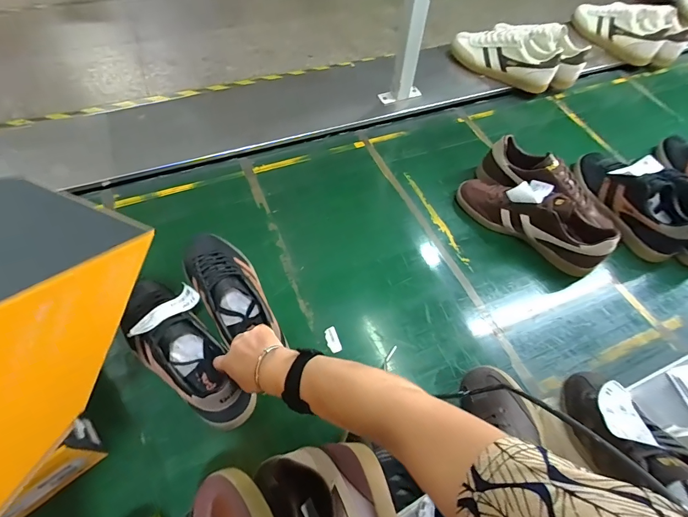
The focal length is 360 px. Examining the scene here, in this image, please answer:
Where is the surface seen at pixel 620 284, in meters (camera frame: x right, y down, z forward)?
(0.567, 0.052, 0.745)

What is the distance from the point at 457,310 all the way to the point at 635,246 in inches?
16.96

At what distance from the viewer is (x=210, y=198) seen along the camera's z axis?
31.19 inches

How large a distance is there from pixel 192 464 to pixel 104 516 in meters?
0.120

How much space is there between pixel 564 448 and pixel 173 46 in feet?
8.530

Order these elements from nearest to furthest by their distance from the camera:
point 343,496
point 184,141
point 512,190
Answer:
point 343,496 < point 512,190 < point 184,141

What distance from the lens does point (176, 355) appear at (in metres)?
0.531

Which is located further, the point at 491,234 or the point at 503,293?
the point at 491,234

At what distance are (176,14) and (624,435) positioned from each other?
8.889ft

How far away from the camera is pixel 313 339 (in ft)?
2.059

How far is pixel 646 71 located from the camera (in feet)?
3.752

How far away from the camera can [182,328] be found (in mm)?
516

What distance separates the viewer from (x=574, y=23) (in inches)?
48.23

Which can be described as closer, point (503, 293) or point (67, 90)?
point (503, 293)

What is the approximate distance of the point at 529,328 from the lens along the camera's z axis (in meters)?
0.665

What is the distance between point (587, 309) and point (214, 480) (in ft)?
2.231

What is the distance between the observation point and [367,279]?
2.352 feet

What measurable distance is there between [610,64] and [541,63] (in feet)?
0.887

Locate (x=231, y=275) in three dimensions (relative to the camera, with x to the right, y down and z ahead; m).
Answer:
(-0.173, 0.026, 0.560)

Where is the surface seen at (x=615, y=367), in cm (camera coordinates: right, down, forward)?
(47.5, 19.0, 63.5)

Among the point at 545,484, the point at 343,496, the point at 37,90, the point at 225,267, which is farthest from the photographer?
the point at 37,90

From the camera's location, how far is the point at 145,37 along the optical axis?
2.101m

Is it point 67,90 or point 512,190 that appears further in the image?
point 67,90
